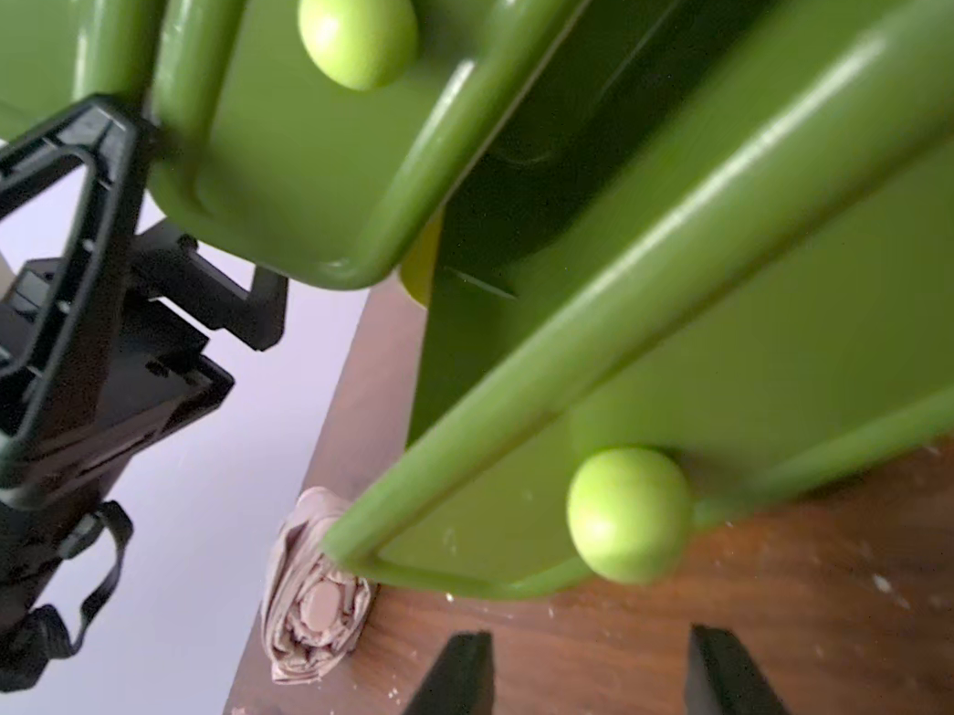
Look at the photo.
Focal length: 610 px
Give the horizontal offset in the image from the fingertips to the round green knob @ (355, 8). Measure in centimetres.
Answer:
4.0 centimetres to the left
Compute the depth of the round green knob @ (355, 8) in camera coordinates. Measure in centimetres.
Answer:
12.4 centimetres
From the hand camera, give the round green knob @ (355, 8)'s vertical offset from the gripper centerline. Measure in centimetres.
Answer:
8.5 centimetres up
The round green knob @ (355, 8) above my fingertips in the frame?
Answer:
yes
